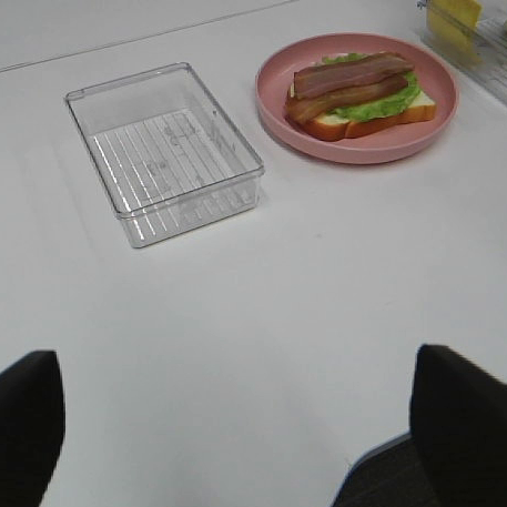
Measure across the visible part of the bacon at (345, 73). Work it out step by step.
True size ≈ 12.1 cm
Edges: (294, 85), (406, 60)
Size in the image = √((406 − 294)² + (85 − 60)²) = 115 px
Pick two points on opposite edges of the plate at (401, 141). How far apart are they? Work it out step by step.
True size ≈ 20.4 cm
Edges: (256, 98), (457, 98)
Size in the image = 457 − 256 = 201 px
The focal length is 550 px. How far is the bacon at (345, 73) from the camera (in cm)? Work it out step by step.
Distance from the camera = focal length × true size / size in the image = 550 × 12.1 / 115 = 57.9 cm
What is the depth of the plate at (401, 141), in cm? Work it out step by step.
Distance from the camera = focal length × true size / size in the image = 550 × 20.4 / 201 = 55.8 cm
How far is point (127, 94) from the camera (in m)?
0.571
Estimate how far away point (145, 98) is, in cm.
58.2
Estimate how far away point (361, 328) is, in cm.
41.7
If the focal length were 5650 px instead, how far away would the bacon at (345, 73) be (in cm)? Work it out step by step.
Distance from the camera = focal length × true size / size in the image = 5650 × 12.1 / 115 = 594.5 cm
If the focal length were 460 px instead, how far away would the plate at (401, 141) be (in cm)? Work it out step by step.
Distance from the camera = focal length × true size / size in the image = 460 × 20.4 / 201 = 46.7 cm
